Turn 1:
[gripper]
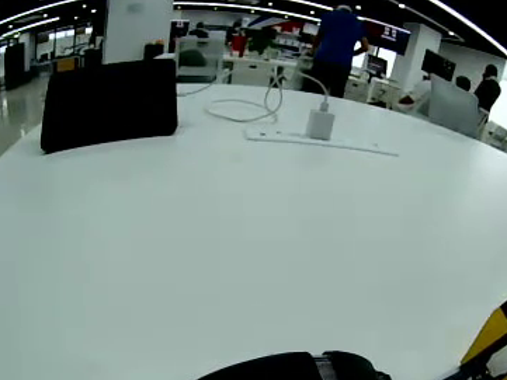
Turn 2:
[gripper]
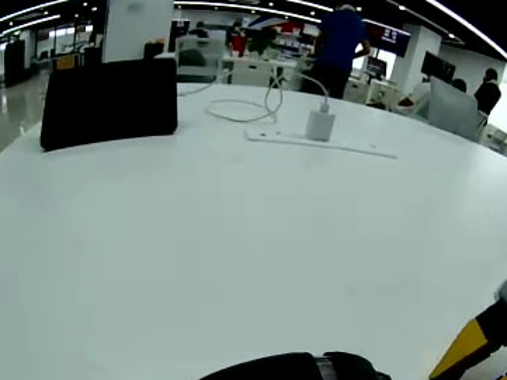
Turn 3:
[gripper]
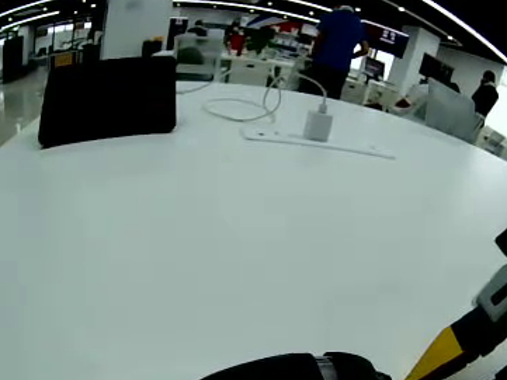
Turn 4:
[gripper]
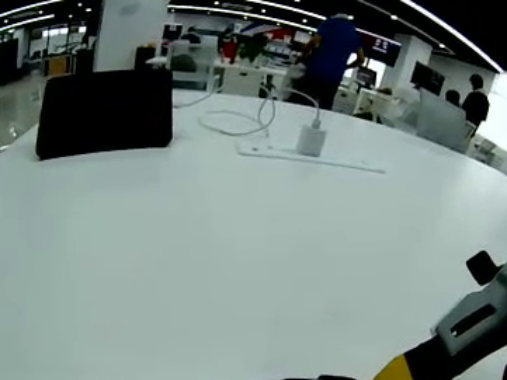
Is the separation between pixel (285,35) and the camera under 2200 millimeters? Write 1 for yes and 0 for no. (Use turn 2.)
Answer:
0
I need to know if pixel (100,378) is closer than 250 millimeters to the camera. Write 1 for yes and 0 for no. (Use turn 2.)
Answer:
1
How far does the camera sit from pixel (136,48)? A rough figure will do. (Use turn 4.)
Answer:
4400 millimeters
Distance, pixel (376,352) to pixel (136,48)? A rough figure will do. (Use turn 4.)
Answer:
5368 millimeters
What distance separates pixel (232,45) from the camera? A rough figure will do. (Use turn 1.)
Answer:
3671 millimeters
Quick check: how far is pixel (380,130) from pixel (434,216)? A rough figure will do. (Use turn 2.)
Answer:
445 millimeters
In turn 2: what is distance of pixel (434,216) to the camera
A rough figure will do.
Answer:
347 millimeters
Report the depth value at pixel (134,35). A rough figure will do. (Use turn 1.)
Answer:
4355 millimeters
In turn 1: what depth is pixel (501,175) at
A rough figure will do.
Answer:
685 millimeters
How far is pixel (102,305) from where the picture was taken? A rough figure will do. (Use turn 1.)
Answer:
171 millimeters
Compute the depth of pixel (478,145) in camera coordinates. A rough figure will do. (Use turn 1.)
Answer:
1065 millimeters
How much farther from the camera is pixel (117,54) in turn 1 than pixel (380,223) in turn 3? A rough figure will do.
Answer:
4062 millimeters
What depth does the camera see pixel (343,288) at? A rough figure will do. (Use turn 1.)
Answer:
208 millimeters
